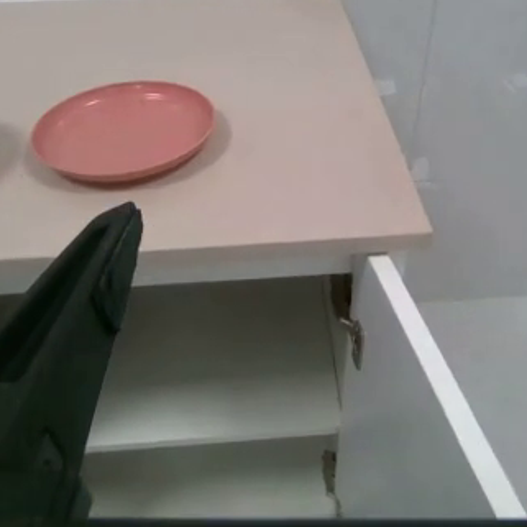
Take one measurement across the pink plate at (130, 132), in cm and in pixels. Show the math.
Physical size ~ 16.5 cm
Edge pixels: (33, 132), (210, 132)
Apparent size = 210 - 33 = 177 px
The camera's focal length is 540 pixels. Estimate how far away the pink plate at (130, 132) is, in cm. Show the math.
Distance = focal length * physical size / apparent size = 540 * 16.5 / 177 = 50.3 cm
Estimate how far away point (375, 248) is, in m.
0.401
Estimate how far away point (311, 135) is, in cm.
50.4
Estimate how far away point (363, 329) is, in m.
0.463
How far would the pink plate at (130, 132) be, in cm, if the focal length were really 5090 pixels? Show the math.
Distance = focal length * physical size / apparent size = 5090 * 16.5 / 177 = 474.5 cm
